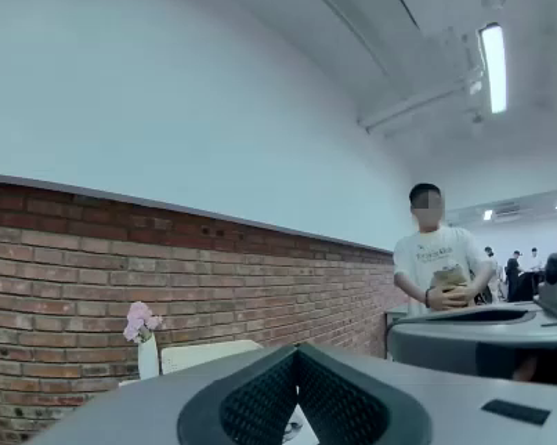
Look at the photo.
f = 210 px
What's the distance to the spot at pixel x=266, y=62 from the camera position in feet?
4.0 ft.
Range to the spot at pixel x=376, y=299 in feet?
6.1 ft.
depth of the spot at pixel x=319, y=159
Give it in feet.
4.6 ft.
How far does the camera sit from the spot at pixel x=149, y=239 in feet?
2.5 ft.
The spot at pixel x=266, y=62 from the spot at pixel x=149, y=239, distance in feet?
4.1 ft.
